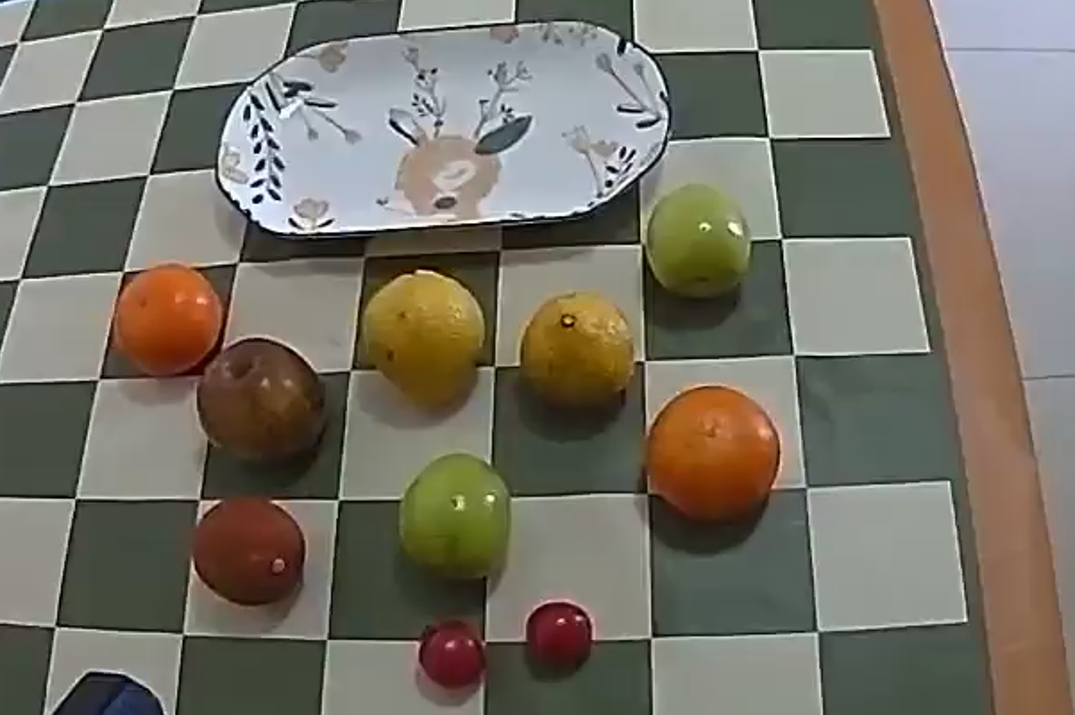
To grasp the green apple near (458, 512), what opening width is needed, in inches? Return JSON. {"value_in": 2.0}
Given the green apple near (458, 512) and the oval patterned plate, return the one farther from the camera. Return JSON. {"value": "oval patterned plate"}
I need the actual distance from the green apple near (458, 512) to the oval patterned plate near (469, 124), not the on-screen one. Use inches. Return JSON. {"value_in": 10.4}
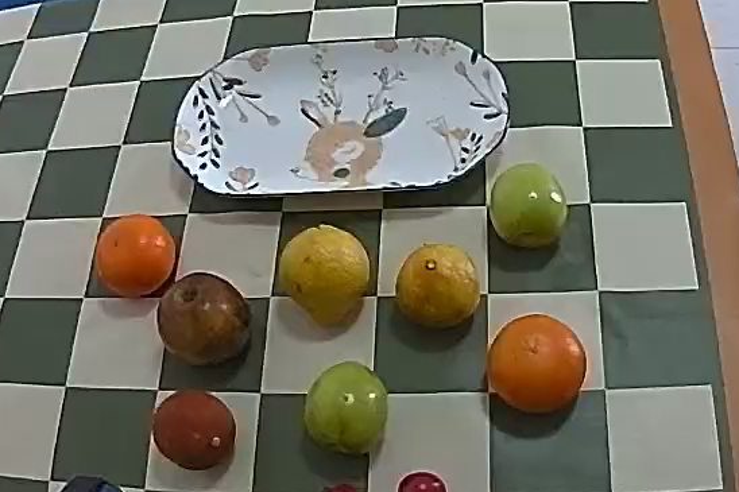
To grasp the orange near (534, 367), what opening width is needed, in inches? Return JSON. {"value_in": 2.4}
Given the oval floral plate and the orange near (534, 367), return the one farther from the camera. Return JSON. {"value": "oval floral plate"}
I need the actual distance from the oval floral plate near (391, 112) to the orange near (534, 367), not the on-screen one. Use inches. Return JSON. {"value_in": 10.2}
